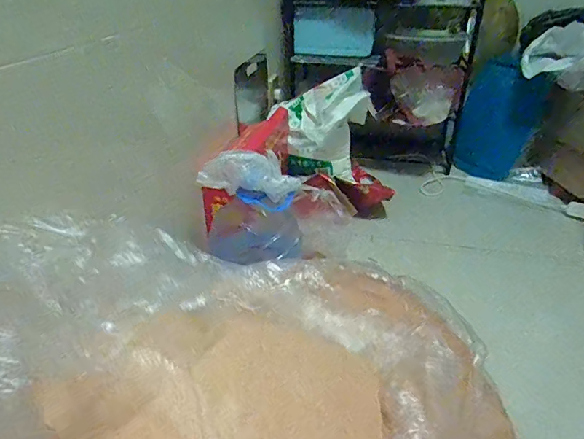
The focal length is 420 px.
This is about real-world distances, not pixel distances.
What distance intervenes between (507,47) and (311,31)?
26.21 inches

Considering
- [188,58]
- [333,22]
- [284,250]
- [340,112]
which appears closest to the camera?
[284,250]

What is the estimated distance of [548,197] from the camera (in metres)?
1.429

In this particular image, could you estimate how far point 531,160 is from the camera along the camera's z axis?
61.96 inches

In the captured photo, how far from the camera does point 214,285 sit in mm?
569

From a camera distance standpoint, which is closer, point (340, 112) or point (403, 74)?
point (340, 112)

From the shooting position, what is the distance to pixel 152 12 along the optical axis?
1.241 m

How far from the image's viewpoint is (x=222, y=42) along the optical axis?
1.334 m

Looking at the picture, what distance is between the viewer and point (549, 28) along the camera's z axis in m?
1.367

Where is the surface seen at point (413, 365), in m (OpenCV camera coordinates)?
(0.127, 0.152, 0.435)

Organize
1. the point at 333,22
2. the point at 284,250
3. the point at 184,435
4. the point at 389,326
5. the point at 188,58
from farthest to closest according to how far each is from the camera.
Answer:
the point at 333,22 → the point at 188,58 → the point at 284,250 → the point at 389,326 → the point at 184,435

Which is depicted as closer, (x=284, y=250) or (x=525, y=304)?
(x=284, y=250)

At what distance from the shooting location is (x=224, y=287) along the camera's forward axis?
575 mm

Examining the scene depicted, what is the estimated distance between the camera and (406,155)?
156.9cm

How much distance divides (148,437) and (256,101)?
1133mm

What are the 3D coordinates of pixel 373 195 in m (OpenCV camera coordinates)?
(0.256, -0.074, 1.308)

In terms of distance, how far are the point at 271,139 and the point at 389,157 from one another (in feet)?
1.955

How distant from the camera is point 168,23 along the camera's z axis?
1.273 meters

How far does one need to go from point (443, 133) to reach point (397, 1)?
51.4 cm

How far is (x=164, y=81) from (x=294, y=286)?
3.153 ft

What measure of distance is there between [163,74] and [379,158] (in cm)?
83.0

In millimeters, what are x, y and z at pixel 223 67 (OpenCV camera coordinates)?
(-223, -493, 1361)

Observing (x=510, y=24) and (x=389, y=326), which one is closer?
(x=389, y=326)
